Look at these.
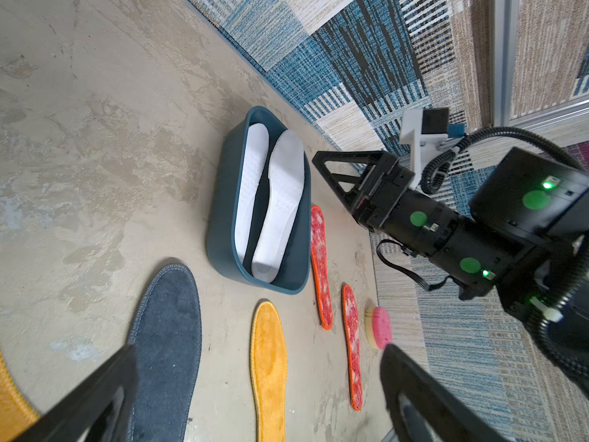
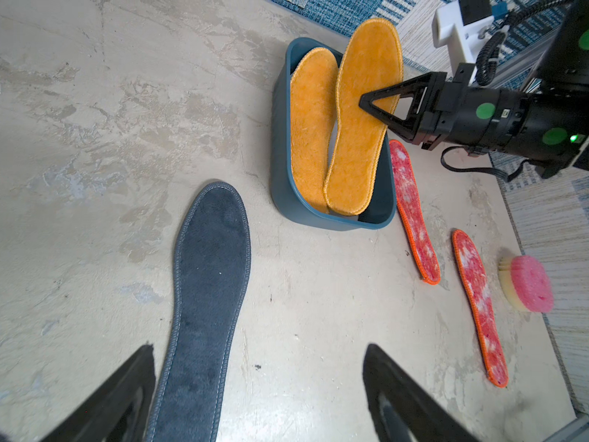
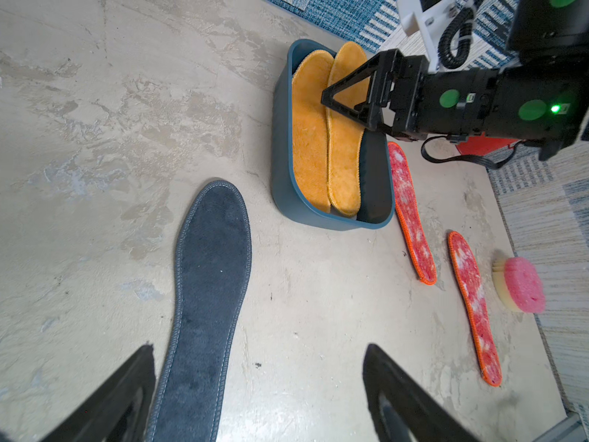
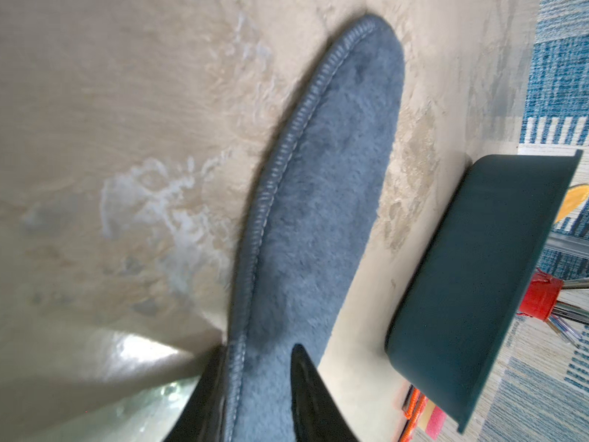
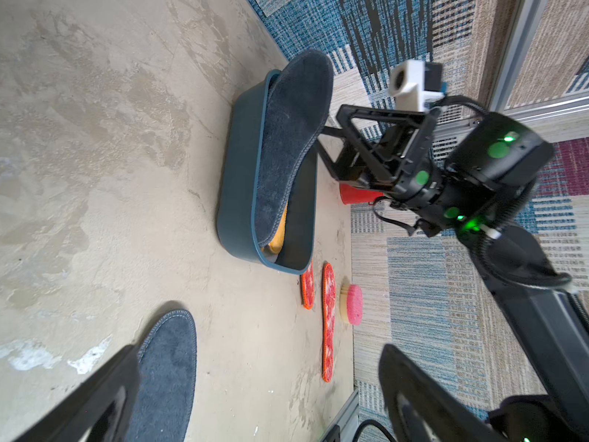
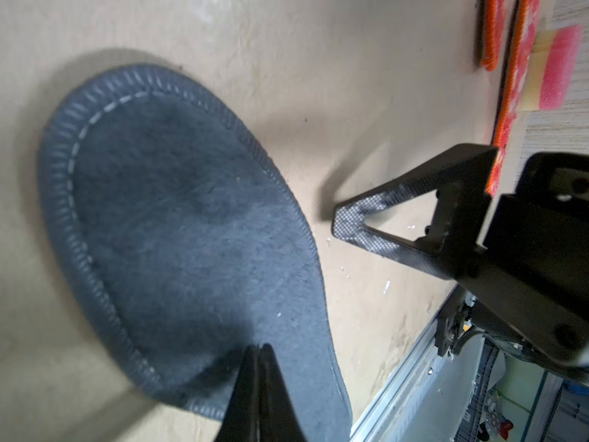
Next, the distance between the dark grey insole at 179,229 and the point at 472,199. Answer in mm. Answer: 143 millimeters
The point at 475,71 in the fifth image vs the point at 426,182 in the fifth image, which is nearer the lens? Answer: the point at 426,182 in the fifth image
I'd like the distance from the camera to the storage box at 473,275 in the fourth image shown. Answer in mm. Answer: 217 millimeters
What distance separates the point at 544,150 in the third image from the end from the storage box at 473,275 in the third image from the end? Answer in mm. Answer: 477 millimeters
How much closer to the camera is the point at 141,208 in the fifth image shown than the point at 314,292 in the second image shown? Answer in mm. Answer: 109 millimeters
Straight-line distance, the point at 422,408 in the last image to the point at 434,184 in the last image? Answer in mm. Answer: 372 millimeters
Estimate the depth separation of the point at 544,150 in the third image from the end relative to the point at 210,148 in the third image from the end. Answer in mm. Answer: 465 millimeters
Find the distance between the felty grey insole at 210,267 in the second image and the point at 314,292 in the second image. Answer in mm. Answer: 134 millimeters
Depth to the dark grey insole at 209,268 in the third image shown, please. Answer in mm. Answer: 248 millimeters
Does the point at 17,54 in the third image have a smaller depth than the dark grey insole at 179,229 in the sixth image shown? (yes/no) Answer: no
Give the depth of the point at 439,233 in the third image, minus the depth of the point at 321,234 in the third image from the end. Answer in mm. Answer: 406 millimeters
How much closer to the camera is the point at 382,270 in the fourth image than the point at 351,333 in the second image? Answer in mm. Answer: 148 millimeters
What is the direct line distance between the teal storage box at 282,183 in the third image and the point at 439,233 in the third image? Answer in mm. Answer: 360 millimeters
